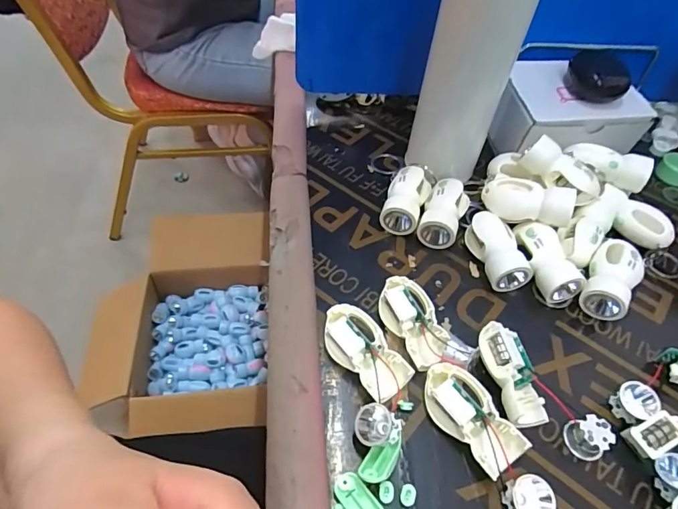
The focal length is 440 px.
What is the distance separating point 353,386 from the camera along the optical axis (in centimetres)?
28.1

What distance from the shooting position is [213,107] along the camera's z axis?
0.98 m

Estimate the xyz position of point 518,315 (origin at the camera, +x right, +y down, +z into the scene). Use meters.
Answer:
(0.132, 0.045, 0.325)

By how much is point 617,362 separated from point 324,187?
0.855 ft

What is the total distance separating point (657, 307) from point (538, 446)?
157mm

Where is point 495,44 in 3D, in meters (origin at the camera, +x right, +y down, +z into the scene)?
(0.117, -0.157, 0.331)

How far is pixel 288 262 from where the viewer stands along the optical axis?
330 millimetres

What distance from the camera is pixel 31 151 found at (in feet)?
4.99

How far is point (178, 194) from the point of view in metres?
1.44

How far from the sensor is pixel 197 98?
96.5 cm

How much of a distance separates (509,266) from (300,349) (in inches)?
6.28

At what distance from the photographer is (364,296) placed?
1.062ft

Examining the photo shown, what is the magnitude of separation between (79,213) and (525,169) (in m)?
1.34

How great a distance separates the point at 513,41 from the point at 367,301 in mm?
219

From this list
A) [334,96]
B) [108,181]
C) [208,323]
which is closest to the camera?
[334,96]

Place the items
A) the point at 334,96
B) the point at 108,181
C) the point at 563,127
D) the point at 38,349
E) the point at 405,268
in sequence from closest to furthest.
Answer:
the point at 38,349 < the point at 405,268 < the point at 563,127 < the point at 334,96 < the point at 108,181

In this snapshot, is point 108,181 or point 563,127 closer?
point 563,127

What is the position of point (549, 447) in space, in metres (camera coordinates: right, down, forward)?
(0.126, 0.116, 0.265)

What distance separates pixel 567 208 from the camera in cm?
32.7

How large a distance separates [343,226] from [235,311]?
0.70m

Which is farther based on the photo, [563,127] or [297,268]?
[563,127]

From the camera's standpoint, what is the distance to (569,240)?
0.34 m

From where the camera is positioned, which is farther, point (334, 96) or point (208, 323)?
point (208, 323)
